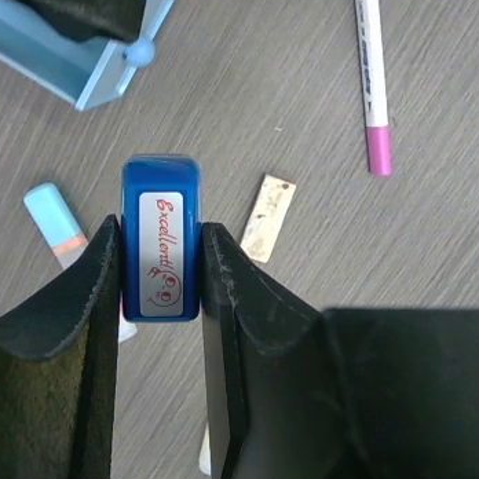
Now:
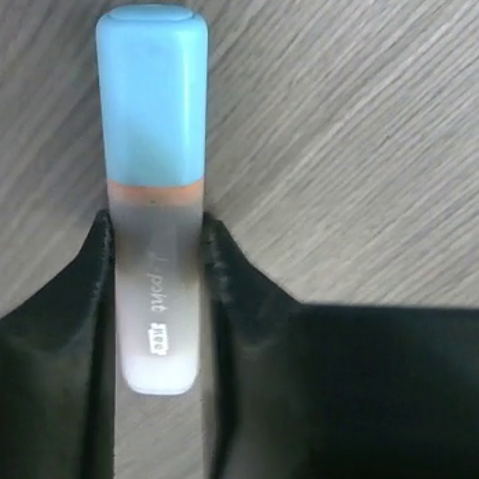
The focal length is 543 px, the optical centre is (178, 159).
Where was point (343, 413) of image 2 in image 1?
on the gripper
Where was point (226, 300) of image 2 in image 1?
on the gripper
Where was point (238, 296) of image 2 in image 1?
on the gripper
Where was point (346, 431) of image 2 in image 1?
on the gripper
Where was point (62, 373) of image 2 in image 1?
on the gripper
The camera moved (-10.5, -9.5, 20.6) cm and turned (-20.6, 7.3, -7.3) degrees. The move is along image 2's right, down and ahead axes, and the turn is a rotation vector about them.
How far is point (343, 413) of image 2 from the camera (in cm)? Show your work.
Match in image 1: it moves with the camera, so can't triangulate
Estimated depth ≈ 4.4 cm
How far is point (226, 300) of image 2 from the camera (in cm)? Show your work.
Match in image 1: it moves with the camera, so can't triangulate
Estimated depth ≈ 9.0 cm
